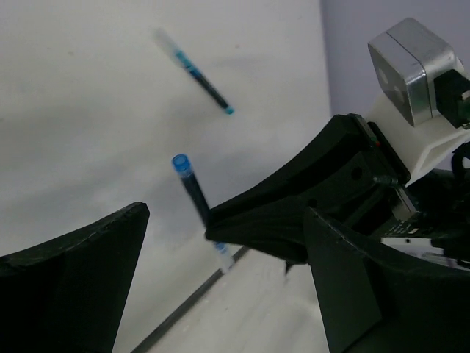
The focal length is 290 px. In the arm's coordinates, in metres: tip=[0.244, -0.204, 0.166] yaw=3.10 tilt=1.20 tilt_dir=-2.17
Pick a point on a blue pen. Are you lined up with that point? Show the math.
Blue pen: at (165, 42)
Going straight down, the gripper lands at: (81, 200)
Offset right in the image ≈ 0.080 m
Offset up in the image ≈ 0.167 m
Image right, in the arm's axes = (cos(yaw), sin(yaw)) = (cos(3.10), sin(3.10)) = (-0.999, 0.042)
Image up, in the arm's axes = (-sin(yaw), cos(yaw)) = (-0.042, -0.999)
Move = offset right * image right + offset up * image up = 0.080 * (-0.999, 0.042) + 0.167 * (-0.042, -0.999) = (-0.087, -0.163) m
Target = tip + move = (0.244, -0.204) + (-0.087, -0.163) = (0.157, -0.367) m
Length of the move = sqrt((-0.087)^2 + (-0.163)^2) = 0.185 m
Lined up (within 0.02 m)? 0.185 >= 0.02, so no
